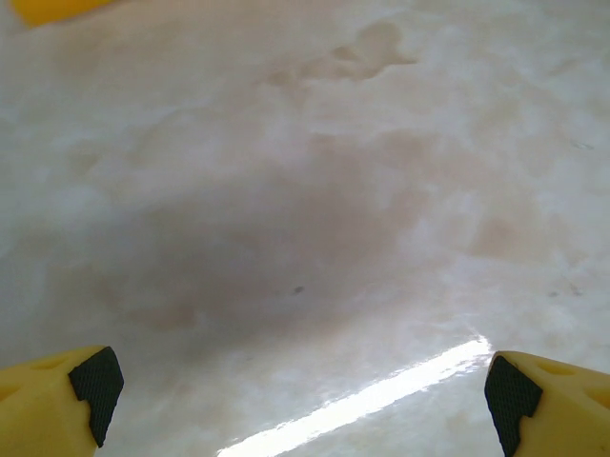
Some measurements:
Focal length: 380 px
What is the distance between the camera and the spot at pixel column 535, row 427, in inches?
3.0
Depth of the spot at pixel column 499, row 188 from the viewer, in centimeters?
19.7
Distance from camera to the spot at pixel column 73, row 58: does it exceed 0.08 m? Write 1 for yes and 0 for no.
1
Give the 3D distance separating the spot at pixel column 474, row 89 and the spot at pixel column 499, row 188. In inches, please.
2.2
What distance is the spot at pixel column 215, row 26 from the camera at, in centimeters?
17.9
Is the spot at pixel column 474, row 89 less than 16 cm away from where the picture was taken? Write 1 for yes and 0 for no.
0
